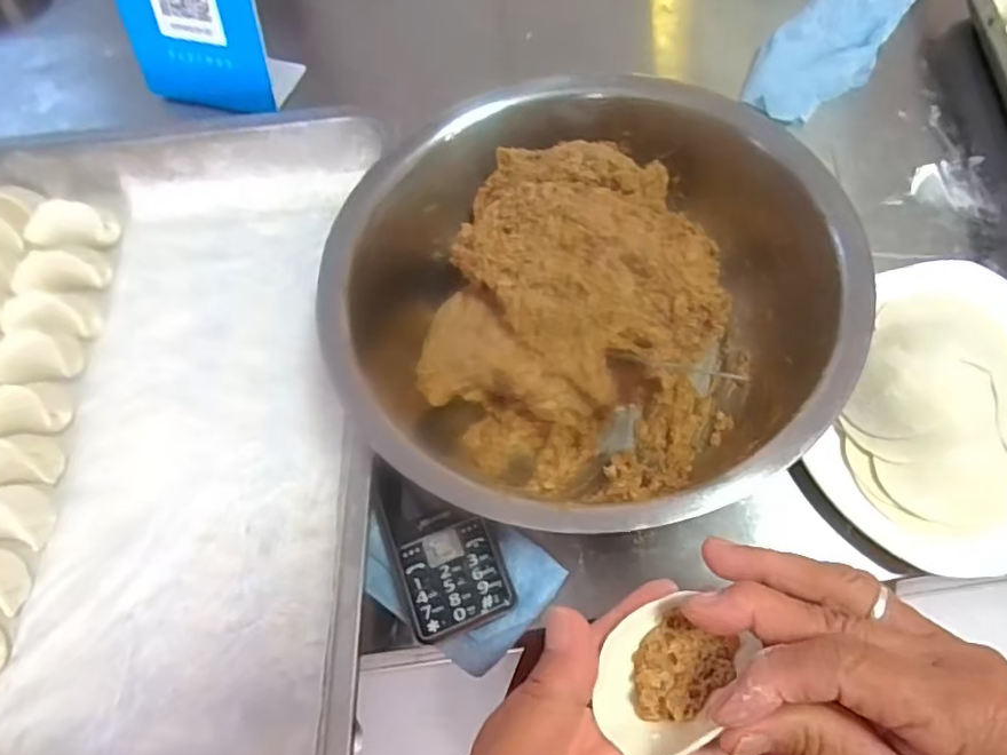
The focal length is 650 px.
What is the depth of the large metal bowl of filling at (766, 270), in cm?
37.3
